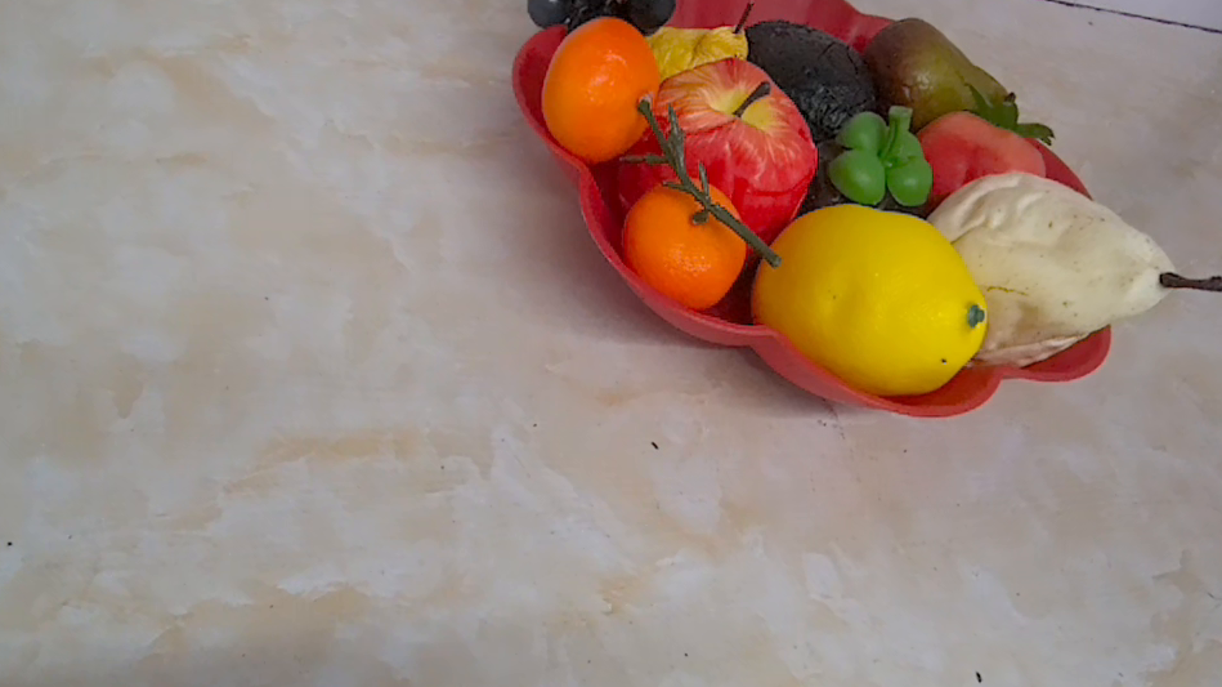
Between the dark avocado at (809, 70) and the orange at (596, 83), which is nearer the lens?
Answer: orange
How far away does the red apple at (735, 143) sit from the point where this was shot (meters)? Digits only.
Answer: 0.305
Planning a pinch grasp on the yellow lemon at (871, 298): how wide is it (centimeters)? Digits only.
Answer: 7.2
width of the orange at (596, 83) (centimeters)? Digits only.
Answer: 3.2
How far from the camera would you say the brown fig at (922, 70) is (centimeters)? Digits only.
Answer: 38.0
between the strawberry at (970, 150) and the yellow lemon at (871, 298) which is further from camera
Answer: strawberry
